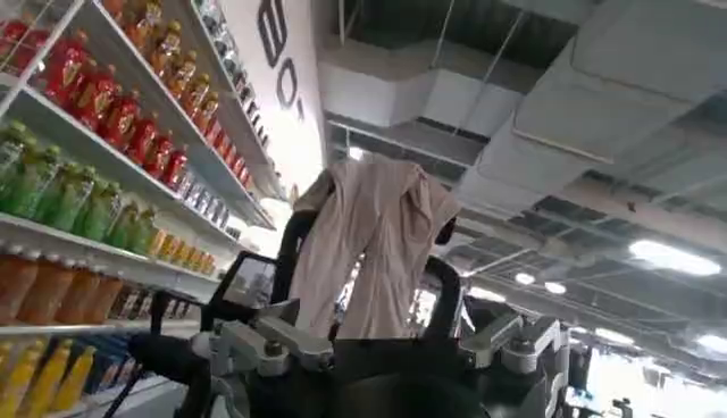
distance camera to the spot at (325, 269):
68.6 cm
shallower of the spot at (418, 237) and the spot at (637, 197):
the spot at (418, 237)
distance the spot at (50, 276) to the spot at (637, 197):
349.2 cm
farther from viewpoint the spot at (50, 276) vs the spot at (418, 248):
the spot at (50, 276)
straight-line distance the spot at (418, 237) to the spot at (325, 269):
20.0 cm
the spot at (397, 274) observed depth:
72.1 cm
the spot at (327, 277) depth estimate:
68.6 cm
d(the spot at (418, 248), the spot at (327, 277)):
19.1 cm
